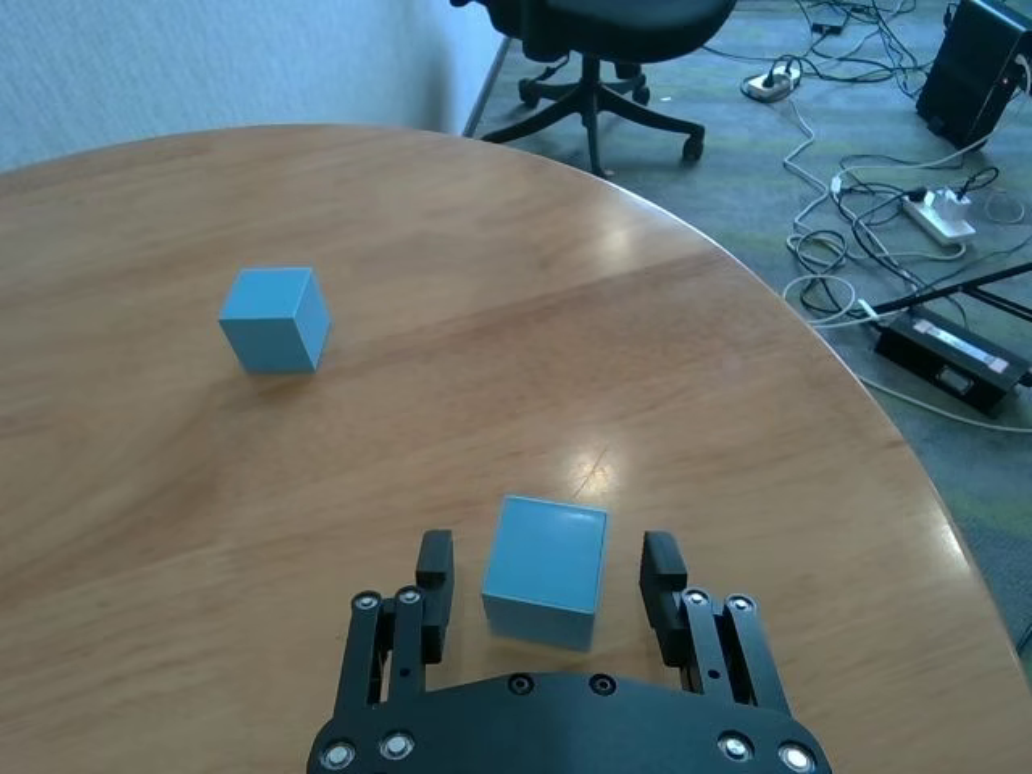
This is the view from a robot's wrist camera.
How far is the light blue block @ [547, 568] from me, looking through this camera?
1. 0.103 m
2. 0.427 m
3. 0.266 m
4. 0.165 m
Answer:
4
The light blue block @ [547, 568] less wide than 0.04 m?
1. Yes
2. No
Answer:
1
